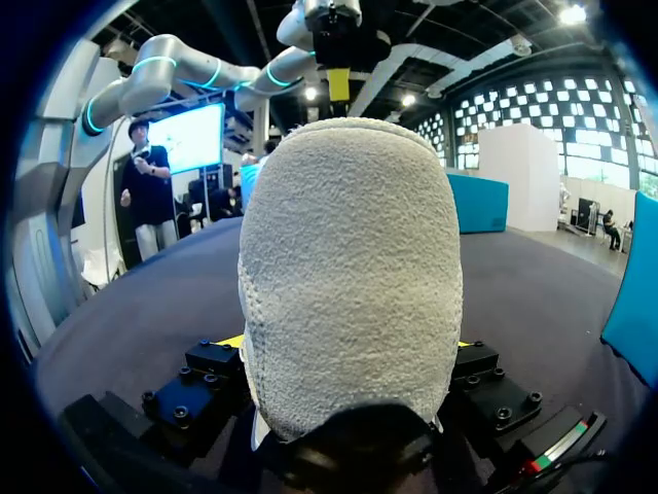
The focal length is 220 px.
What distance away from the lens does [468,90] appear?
399.1 centimetres

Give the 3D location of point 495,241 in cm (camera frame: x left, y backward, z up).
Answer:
(-34.0, -39.9, 2.6)

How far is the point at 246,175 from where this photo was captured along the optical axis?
2.90 metres

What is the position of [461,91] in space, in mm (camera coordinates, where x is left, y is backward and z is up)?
(-3397, -4230, 4660)

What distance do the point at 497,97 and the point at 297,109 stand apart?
5790 millimetres

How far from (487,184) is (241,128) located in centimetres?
663.9

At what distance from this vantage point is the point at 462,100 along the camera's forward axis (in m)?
4.35

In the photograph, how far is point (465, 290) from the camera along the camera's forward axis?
0.21 meters

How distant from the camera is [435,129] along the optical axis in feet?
18.40

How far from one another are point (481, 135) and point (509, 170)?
1.25 m

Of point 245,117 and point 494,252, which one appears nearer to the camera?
point 494,252

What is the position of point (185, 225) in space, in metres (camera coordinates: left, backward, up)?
(2.604, -2.868, 0.445)

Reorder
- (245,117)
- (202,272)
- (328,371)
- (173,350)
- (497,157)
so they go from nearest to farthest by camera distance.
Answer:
1. (328,371)
2. (173,350)
3. (202,272)
4. (497,157)
5. (245,117)

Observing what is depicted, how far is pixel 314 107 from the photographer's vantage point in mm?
5594

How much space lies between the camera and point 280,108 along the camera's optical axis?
5.42 meters

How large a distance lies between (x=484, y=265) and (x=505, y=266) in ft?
0.12

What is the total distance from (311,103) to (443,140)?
4.22m

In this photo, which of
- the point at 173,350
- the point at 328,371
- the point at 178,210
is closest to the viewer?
the point at 328,371

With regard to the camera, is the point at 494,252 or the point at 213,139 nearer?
the point at 494,252

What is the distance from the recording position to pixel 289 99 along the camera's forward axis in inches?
208.86

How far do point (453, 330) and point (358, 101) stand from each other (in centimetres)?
704.1

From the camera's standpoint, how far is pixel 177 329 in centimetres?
14.8

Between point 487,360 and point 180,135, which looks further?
point 180,135
